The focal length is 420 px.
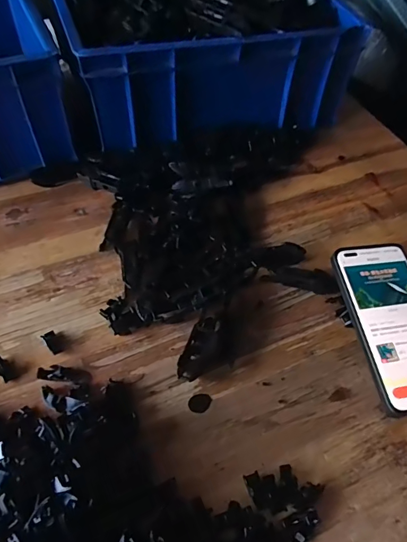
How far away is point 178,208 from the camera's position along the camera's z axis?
45.6 centimetres

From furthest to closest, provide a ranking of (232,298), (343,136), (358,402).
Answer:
(343,136)
(232,298)
(358,402)

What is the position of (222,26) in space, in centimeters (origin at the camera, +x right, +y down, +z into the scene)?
(2.1, -25.4, 47.8)

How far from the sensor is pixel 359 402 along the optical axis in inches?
13.47

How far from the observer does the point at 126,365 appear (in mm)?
362

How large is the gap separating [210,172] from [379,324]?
252mm

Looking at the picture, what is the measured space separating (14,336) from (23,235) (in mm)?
124

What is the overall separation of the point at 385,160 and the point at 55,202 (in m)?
0.412

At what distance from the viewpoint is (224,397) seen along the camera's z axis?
1.129 feet

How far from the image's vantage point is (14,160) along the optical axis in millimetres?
495

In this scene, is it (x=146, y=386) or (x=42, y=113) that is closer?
(x=146, y=386)

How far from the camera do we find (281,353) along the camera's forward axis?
14.68 inches

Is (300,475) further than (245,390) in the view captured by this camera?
No

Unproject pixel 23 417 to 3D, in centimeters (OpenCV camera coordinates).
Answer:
(-13.7, 11.3, 32.2)

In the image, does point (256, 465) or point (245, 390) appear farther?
point (245, 390)

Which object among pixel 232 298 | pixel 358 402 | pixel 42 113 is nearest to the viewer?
pixel 358 402

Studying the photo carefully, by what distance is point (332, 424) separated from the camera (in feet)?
1.085

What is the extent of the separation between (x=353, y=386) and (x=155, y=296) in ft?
0.637

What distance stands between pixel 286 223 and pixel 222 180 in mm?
87

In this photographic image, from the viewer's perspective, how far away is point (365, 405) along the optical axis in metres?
0.341

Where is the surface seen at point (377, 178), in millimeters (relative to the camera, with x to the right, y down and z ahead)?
(220, -115, 535)

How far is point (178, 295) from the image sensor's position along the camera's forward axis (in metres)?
0.392

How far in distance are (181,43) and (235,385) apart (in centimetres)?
35.4
